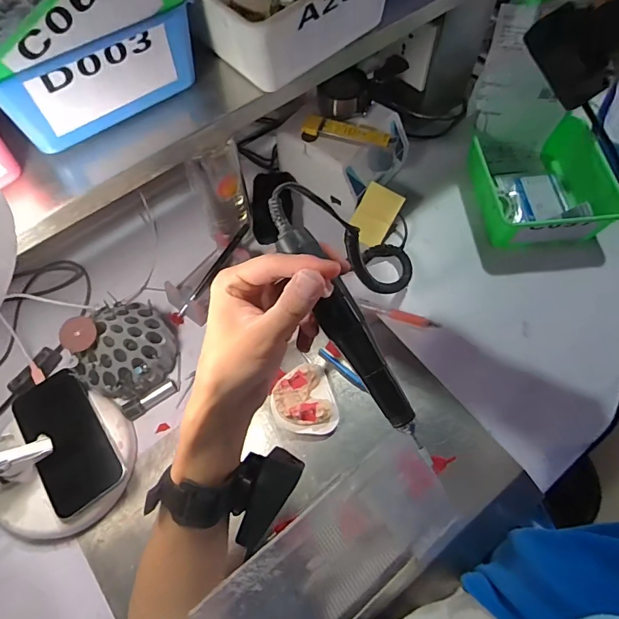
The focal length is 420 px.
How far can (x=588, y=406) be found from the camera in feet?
1.502

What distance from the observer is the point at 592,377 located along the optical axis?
46.2 centimetres

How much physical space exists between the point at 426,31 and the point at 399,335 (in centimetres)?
37.8

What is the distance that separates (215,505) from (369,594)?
5.93 inches

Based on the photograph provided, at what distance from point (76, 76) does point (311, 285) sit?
0.215 metres

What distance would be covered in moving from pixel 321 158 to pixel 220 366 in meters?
0.360

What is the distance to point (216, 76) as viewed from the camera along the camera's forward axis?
1.206 ft

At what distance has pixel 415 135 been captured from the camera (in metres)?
0.640

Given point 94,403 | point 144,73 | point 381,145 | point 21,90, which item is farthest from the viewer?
point 381,145

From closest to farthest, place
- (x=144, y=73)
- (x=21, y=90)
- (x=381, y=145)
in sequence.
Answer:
(x=21, y=90), (x=144, y=73), (x=381, y=145)

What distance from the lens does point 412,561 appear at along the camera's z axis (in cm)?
35.0

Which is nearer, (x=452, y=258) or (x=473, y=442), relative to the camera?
(x=473, y=442)

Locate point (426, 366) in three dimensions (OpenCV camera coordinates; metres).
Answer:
(0.136, 0.066, 0.490)

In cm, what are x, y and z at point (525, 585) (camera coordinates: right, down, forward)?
(14.2, 18.1, 27.6)

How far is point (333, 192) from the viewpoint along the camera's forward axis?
0.562 metres

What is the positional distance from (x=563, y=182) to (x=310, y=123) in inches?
14.50

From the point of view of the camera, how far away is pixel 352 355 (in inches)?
10.46

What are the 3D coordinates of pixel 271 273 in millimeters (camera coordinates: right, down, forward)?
(-23, -22, 258)

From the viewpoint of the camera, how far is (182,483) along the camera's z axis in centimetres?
28.9

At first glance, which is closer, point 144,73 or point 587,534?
point 587,534

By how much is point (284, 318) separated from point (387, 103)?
1.613 feet

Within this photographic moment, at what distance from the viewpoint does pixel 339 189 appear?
548mm

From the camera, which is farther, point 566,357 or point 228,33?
point 566,357
